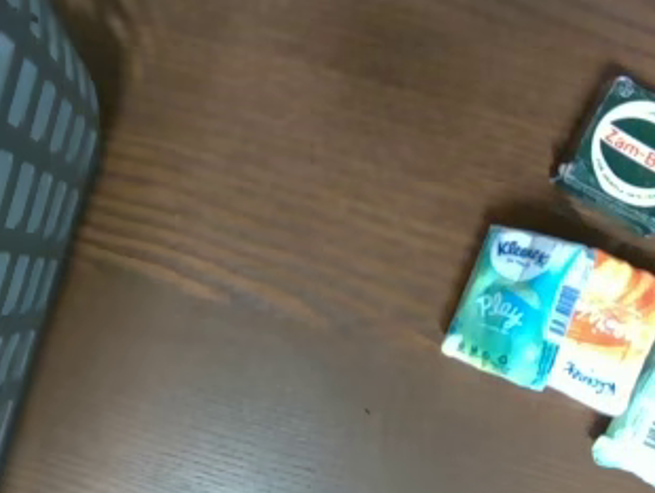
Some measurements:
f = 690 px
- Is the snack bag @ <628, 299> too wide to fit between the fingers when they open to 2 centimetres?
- yes
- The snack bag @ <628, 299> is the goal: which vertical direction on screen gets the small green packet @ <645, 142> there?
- down
